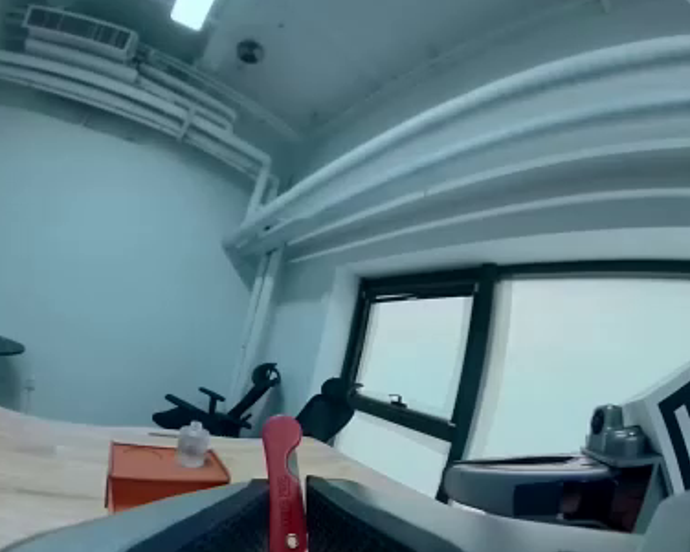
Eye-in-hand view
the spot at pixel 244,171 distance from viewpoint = 246 cm
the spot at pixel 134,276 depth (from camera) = 182 cm
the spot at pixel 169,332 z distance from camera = 196 cm
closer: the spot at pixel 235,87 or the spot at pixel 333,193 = The spot at pixel 333,193
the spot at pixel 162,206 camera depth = 207 cm
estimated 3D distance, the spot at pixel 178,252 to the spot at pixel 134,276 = 43 cm
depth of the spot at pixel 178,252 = 212 cm
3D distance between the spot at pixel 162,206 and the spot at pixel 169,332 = 110 cm
